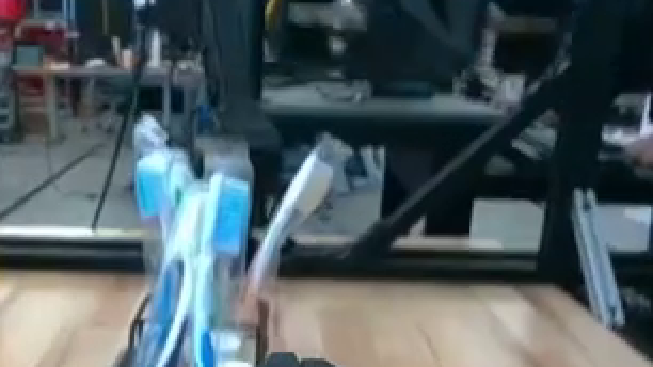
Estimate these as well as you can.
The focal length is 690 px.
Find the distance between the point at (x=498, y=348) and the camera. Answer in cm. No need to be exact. 64
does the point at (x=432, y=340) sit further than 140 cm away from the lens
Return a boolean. False
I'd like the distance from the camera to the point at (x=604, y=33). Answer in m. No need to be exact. 0.76
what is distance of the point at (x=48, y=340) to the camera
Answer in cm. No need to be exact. 58
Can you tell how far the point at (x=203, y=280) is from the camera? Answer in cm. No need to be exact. 29
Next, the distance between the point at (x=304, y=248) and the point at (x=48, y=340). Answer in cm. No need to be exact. 34
